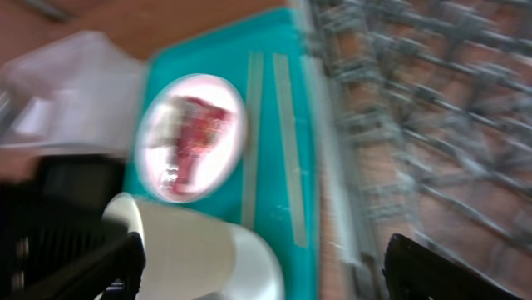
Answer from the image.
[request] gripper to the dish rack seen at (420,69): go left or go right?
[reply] I'm going with right.
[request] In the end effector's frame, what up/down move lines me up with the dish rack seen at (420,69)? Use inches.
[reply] The gripper should go 1.2 inches up.
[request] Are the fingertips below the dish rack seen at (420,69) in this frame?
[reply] Yes.
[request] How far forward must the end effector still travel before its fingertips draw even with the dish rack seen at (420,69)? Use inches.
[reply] That'd be 8.2 inches.
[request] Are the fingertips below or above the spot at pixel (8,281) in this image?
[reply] In the image, the fingertips are above the spot at pixel (8,281).
